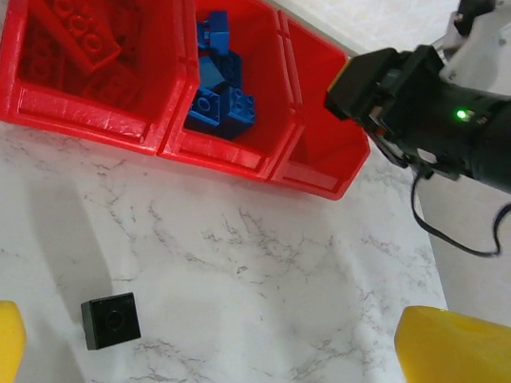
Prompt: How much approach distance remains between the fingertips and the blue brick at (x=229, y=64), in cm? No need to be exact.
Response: Around 36 cm

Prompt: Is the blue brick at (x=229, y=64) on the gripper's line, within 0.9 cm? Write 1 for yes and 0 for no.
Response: 0

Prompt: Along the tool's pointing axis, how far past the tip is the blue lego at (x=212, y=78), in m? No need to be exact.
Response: Around 0.31 m

